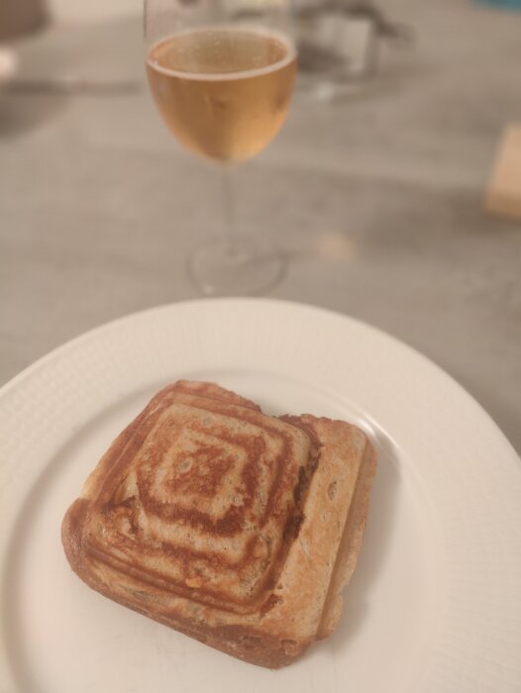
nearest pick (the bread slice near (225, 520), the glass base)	bread slice
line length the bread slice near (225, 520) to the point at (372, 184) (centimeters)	34.5
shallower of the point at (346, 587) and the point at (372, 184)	point at (346, 587)
